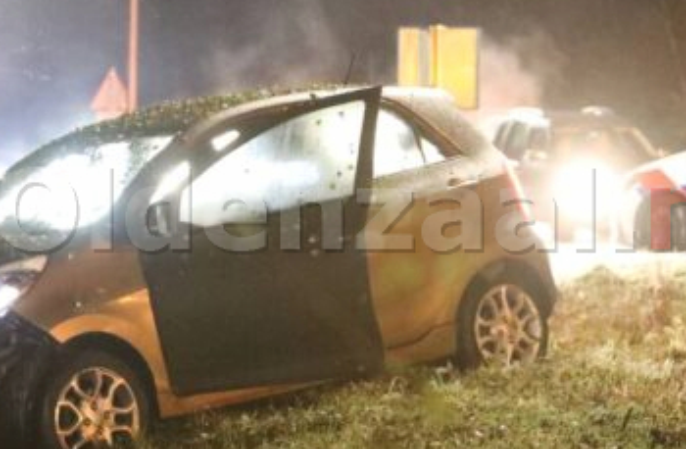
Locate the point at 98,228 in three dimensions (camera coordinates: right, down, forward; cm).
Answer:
(-109, 2, 675)

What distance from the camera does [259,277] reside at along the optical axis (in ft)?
23.1

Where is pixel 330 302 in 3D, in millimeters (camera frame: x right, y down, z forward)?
(-62, 373, 7232)

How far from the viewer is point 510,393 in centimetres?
727

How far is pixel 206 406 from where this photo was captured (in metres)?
6.94

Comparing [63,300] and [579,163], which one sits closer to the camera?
[63,300]

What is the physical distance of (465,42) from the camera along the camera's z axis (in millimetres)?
15458

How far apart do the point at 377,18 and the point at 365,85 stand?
36112 millimetres

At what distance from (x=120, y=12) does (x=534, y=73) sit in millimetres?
15041

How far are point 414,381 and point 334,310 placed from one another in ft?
2.16

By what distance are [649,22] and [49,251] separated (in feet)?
134

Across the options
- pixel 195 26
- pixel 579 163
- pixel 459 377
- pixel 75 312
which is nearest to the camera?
pixel 75 312

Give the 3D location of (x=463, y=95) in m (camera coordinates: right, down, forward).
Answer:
(1.20, -1.30, 15.28)

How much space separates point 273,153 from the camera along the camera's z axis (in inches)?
286

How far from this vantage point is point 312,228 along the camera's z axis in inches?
284

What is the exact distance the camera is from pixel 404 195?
7.54m

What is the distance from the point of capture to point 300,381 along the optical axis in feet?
23.6

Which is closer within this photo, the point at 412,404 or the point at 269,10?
the point at 412,404

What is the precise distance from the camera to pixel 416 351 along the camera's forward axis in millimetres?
7576

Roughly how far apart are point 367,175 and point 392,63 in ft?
114

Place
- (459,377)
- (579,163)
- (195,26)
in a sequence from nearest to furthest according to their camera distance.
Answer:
(459,377) → (579,163) → (195,26)

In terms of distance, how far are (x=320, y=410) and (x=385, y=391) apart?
483mm

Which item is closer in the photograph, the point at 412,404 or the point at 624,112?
the point at 412,404
